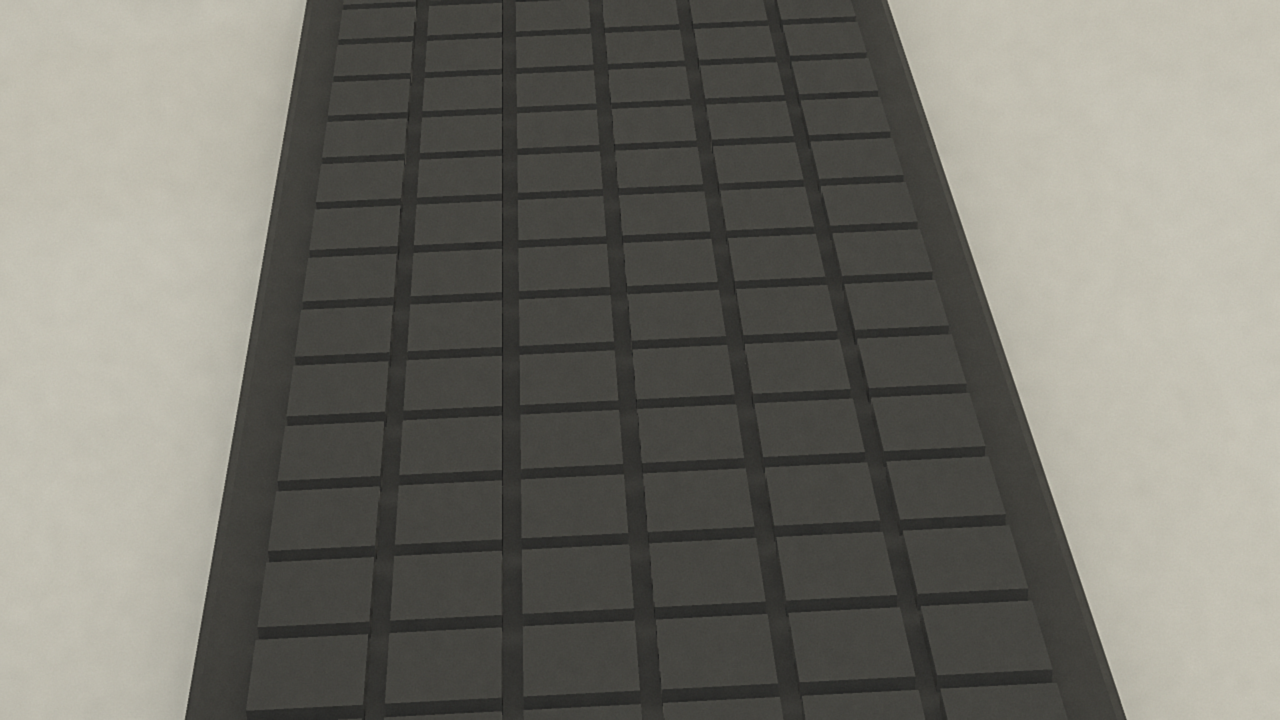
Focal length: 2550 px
Depth estimate for the spot at (418,407), please. Use cm. Leave out the unit. 41.5
Give me the direct distance from the spot at (418,407) to the spot at (749,623). Use cm. Leave out the unit. 8.0
Looking at this photo, what's the depth of the spot at (678,495) (cm)? Leave out the unit. 39.0
Quick one: the spot at (190,569) nearer the lens than the spot at (927,100)? yep
Order the spot at (227,622) and the spot at (384,141) by distance to the camera: which is closest? spot at (227,622)
Work out how far the spot at (749,623) is from the camera's viewpoint. Use cm. Leave out the unit. 36.2
